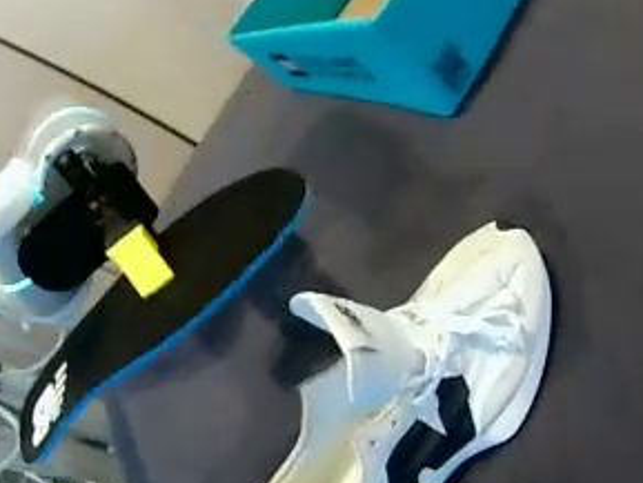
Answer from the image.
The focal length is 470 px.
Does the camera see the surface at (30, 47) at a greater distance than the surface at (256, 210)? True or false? true
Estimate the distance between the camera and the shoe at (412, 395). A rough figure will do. about 26 cm
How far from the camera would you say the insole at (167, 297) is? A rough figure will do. about 24 cm
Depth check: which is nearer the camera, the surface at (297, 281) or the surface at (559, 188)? the surface at (559, 188)
